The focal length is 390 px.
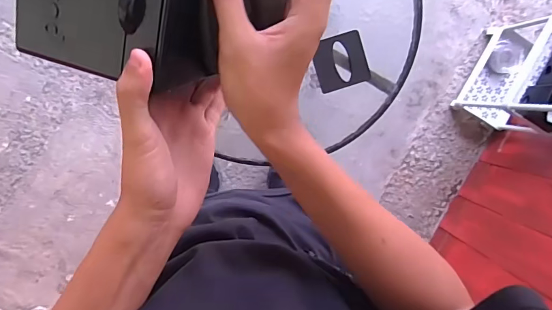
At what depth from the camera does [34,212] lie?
1460 millimetres

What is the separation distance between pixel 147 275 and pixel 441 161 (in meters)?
1.45

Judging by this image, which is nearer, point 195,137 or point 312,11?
point 312,11

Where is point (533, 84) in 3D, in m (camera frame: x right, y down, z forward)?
(0.832, -0.229, 1.224)

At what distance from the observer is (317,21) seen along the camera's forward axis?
26.2 centimetres

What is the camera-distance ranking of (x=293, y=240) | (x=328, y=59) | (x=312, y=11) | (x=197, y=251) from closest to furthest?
(x=312, y=11), (x=197, y=251), (x=293, y=240), (x=328, y=59)

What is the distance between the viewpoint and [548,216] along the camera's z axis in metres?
1.17

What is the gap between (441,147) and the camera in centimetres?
155.7

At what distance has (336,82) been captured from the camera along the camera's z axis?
0.76 meters

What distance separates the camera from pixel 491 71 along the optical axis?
1.47 metres

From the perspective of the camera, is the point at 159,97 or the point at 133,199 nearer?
the point at 133,199

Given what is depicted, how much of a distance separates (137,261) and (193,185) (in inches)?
2.79

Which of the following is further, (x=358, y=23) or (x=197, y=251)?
(x=358, y=23)

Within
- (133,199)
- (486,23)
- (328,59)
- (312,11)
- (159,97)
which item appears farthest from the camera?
(486,23)

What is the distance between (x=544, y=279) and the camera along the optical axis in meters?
1.21

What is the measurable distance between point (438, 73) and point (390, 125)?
11.01 inches

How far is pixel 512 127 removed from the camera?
144.4cm

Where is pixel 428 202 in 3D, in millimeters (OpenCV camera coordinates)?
(616, 184, 1585)

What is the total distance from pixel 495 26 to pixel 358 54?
3.474 ft

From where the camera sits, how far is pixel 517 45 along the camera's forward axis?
138.3 centimetres

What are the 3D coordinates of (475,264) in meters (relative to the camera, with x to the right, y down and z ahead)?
(0.719, 0.386, 1.429)

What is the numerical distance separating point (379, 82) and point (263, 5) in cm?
55.1

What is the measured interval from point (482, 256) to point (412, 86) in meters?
0.66
